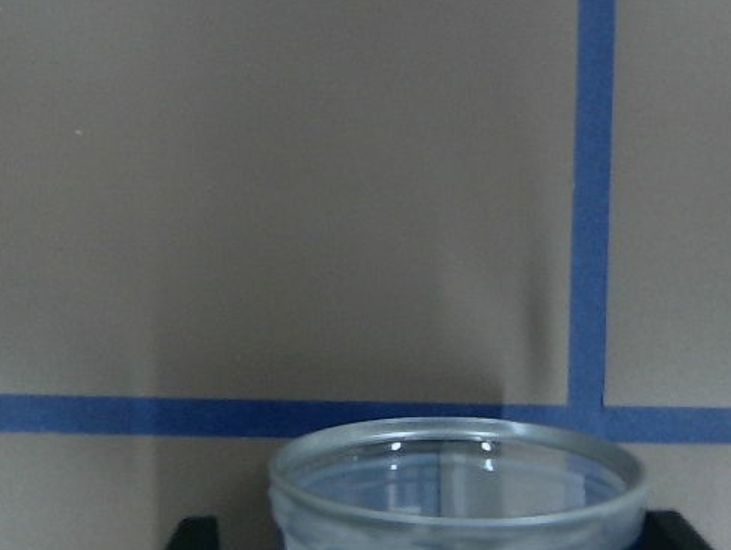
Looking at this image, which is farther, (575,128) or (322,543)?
(575,128)

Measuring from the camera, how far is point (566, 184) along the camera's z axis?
0.184 meters

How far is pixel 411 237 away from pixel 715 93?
9.1 cm

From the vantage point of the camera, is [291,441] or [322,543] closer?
[322,543]

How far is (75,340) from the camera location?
7.08 inches

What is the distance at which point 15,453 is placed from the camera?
0.588 feet

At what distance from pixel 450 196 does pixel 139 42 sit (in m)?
0.090

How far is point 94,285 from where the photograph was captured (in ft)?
0.591

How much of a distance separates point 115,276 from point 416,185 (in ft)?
0.269

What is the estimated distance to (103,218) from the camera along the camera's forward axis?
7.10 inches

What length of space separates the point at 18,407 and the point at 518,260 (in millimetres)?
136

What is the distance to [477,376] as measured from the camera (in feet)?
0.600

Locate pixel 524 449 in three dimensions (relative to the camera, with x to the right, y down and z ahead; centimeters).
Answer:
(4.1, 4.5, 17.9)

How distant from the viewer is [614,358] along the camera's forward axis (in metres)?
0.184

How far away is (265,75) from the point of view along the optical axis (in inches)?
7.14

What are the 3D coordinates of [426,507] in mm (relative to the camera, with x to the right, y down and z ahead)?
(15, 58, 173)

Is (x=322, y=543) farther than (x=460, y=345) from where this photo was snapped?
No

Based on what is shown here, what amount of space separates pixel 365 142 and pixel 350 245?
2.7 cm

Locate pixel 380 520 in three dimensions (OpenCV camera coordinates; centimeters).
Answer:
(0.3, 5.0, 13.9)

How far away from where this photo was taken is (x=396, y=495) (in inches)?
6.81

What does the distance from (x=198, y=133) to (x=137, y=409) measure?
73 mm
